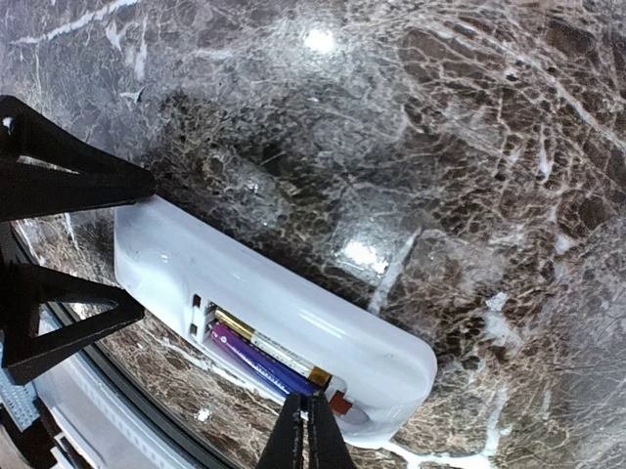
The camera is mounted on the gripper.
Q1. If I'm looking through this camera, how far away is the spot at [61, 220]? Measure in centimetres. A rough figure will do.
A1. 19 cm from the camera.

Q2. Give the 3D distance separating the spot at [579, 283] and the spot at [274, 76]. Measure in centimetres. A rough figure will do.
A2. 11 cm or so.

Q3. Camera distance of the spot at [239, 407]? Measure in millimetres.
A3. Depth: 149 mm.

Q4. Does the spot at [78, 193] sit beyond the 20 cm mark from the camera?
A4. no

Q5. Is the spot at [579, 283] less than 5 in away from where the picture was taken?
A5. yes

